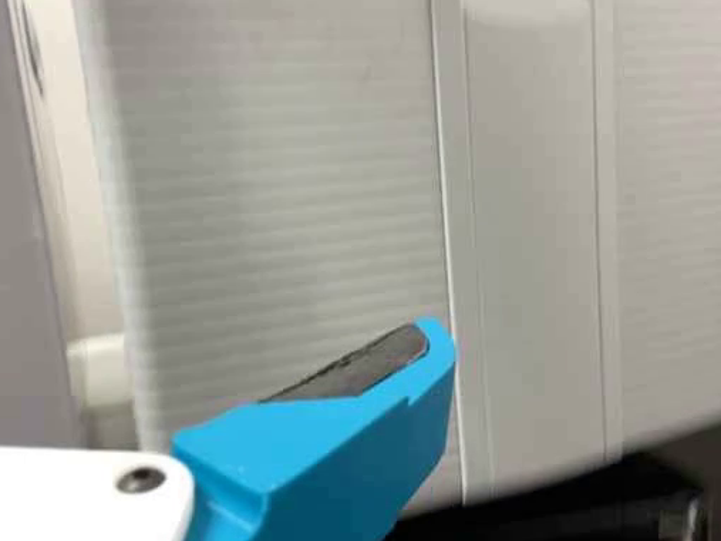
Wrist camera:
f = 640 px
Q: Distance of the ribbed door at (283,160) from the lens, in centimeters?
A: 22.0 centimeters
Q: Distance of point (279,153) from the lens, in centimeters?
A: 21.9 centimeters
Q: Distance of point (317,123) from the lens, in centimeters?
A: 22.1 centimeters
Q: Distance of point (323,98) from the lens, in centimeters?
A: 22.0 centimeters
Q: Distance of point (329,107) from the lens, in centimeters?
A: 22.1 centimeters
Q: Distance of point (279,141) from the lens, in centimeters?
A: 21.9 centimeters
